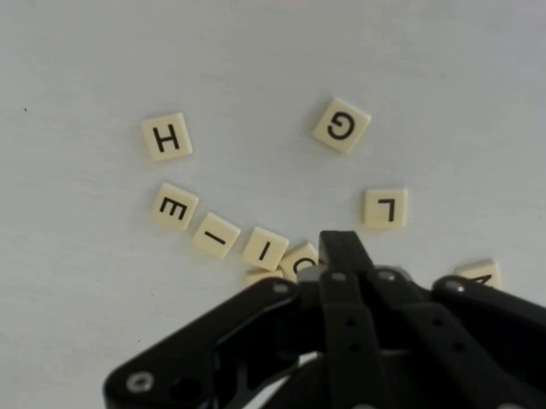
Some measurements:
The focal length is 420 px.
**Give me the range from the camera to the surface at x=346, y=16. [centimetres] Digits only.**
16

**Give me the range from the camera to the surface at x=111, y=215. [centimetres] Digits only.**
20

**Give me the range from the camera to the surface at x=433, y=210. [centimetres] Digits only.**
20

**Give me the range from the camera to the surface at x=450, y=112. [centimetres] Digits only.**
18

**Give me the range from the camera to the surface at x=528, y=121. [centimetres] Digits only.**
18

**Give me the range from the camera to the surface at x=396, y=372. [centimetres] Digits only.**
9

